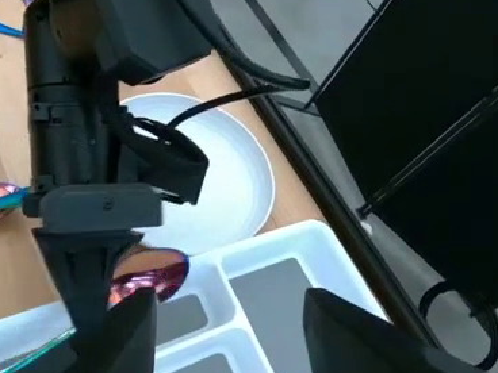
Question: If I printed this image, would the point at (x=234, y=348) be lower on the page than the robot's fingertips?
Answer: yes

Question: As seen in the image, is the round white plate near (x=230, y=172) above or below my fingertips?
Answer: above

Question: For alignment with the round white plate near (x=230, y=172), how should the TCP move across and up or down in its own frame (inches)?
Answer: 1.2 to the right / 2.1 down

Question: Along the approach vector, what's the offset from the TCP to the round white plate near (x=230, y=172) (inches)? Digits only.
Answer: 14.5

